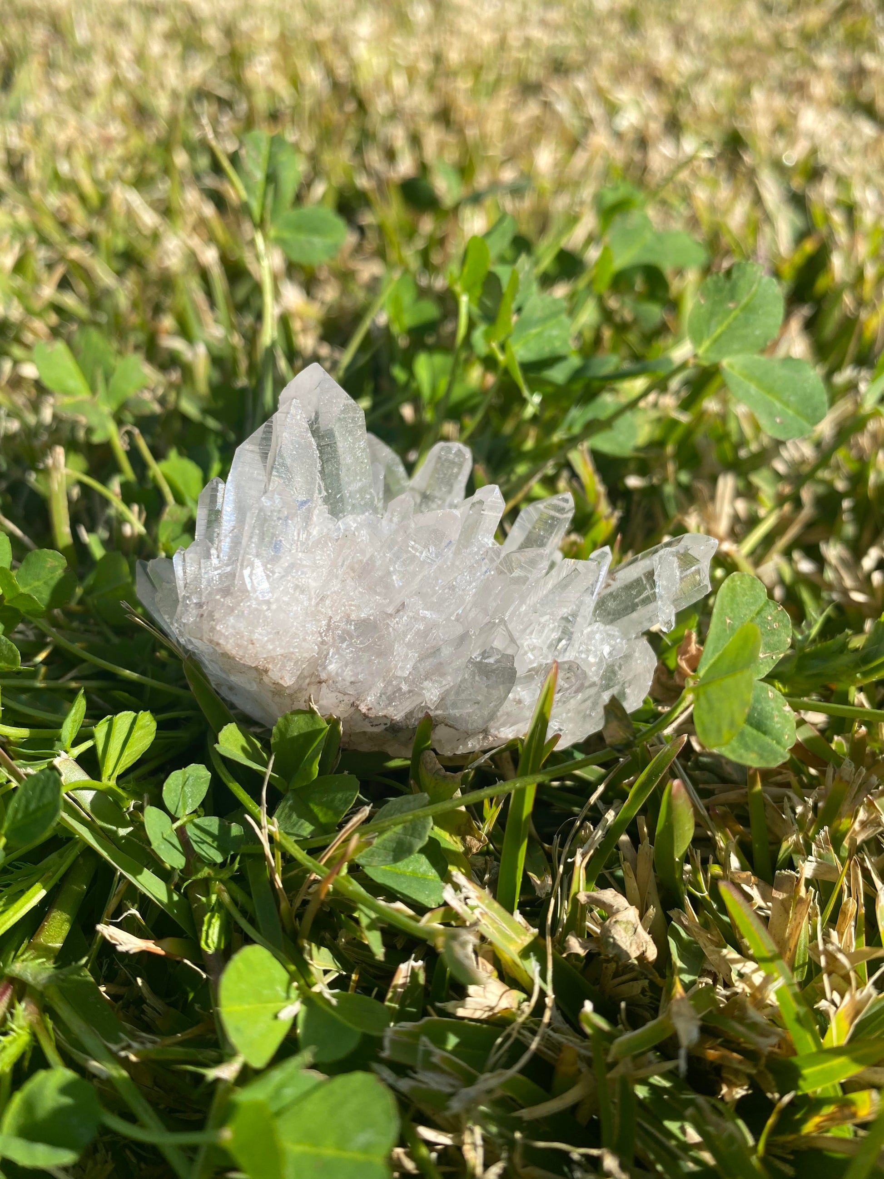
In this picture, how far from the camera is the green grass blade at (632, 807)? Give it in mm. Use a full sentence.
From the viewpoint of this photo, the green grass blade at (632, 807) is 174 mm away.

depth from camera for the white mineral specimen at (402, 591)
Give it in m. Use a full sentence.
In this image, the depth of the white mineral specimen at (402, 591) is roughly 0.174 m.

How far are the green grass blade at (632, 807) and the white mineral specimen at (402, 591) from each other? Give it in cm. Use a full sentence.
A string stretched from the green grass blade at (632, 807) to the white mineral specimen at (402, 591) would measure 4.1 cm.

